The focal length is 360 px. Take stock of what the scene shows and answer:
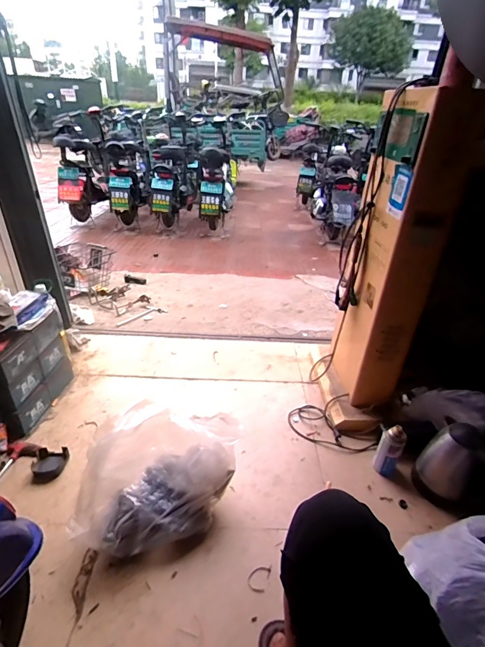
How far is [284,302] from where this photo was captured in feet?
6.927

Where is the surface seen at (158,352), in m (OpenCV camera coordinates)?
(-0.357, 0.123, 1.520)

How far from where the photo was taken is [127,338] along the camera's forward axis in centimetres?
159.5

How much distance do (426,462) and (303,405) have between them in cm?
41.8

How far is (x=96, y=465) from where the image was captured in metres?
0.874

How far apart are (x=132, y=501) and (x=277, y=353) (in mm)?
881

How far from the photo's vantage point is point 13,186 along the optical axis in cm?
131.4

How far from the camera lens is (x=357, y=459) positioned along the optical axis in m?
1.126

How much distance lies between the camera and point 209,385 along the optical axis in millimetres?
1353

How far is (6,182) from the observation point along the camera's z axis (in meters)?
1.283

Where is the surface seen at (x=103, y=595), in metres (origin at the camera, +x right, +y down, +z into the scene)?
(-0.300, 0.588, 0.775)

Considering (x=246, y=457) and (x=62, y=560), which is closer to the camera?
(x=62, y=560)

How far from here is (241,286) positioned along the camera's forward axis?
2254 mm

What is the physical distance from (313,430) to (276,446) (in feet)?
0.479

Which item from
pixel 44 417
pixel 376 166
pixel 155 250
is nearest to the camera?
pixel 376 166

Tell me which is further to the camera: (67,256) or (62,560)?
(67,256)

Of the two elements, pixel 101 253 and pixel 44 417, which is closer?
pixel 44 417

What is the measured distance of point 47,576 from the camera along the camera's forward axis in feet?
2.649

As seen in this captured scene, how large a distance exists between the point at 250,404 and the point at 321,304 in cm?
107.4

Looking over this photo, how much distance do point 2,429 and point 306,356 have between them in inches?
43.69

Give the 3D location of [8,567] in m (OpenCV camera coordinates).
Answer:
(-0.369, 0.386, 0.567)

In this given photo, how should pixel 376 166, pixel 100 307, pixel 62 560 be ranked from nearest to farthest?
pixel 62 560
pixel 376 166
pixel 100 307

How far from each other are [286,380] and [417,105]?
0.970 metres
